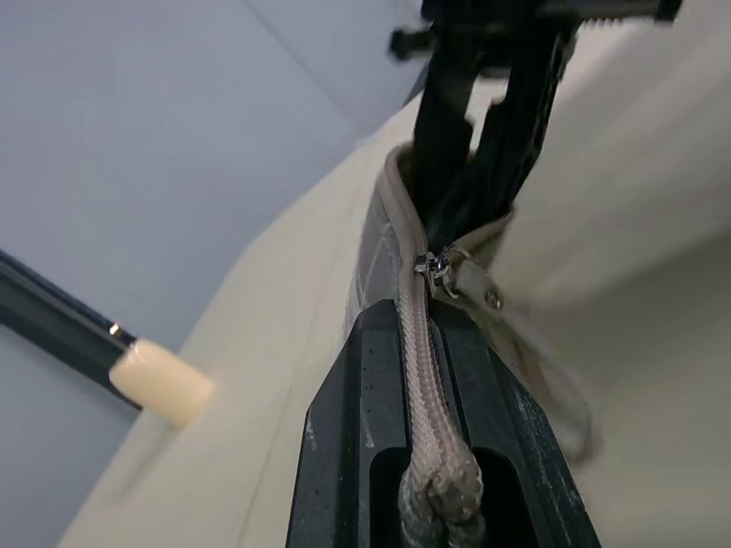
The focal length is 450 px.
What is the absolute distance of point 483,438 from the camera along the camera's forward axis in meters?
0.06

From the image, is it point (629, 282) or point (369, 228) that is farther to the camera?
point (629, 282)

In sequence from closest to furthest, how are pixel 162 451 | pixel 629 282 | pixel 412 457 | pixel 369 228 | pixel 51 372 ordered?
pixel 412 457 < pixel 369 228 < pixel 629 282 < pixel 162 451 < pixel 51 372

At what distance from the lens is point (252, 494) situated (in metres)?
0.27

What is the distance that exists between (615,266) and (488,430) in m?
0.15

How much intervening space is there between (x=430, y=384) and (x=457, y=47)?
4.65 inches

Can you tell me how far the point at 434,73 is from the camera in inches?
5.74

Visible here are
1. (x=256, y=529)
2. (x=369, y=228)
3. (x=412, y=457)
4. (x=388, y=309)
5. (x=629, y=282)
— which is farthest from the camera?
(x=256, y=529)

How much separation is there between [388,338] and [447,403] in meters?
0.01

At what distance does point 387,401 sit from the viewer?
0.07 m

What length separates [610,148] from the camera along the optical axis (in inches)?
9.51

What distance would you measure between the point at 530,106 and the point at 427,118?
3.2 cm

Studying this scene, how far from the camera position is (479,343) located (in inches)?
2.91

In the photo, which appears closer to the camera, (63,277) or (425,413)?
(425,413)

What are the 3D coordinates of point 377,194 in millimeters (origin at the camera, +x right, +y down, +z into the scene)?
(3, -23, 129)

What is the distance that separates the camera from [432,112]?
0.15 meters

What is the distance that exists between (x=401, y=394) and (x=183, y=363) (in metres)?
0.46

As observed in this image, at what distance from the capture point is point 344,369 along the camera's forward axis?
7.0 cm

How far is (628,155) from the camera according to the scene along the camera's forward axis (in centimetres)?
22.7

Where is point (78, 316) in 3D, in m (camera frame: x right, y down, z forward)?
(-0.531, 0.077, 0.823)

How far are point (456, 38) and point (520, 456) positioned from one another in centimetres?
12.8

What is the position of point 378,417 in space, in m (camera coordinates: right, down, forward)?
(0.002, 0.020, 0.063)

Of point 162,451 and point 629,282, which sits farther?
point 162,451
